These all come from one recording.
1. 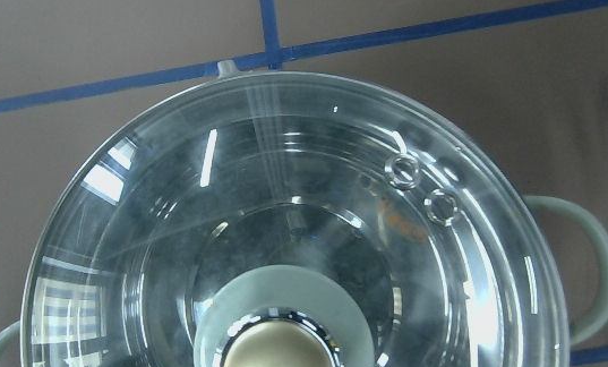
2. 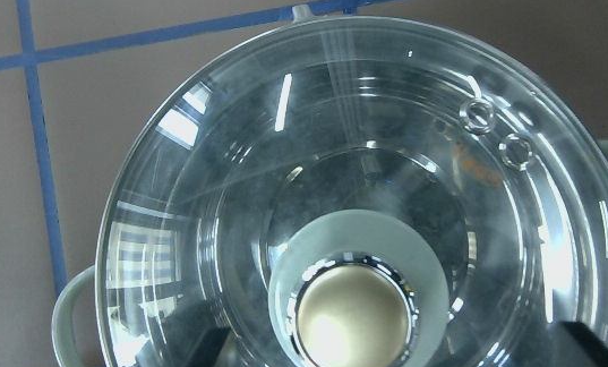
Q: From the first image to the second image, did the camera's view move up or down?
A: down
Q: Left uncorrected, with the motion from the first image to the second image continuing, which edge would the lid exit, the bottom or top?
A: top
